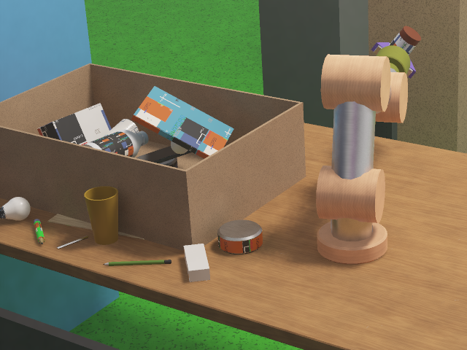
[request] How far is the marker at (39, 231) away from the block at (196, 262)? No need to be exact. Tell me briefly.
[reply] About 0.4 metres, straight-line.
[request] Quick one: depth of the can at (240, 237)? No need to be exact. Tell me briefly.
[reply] Around 2.1 metres.
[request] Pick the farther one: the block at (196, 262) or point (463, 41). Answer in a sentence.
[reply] Point (463, 41) is the farther one.
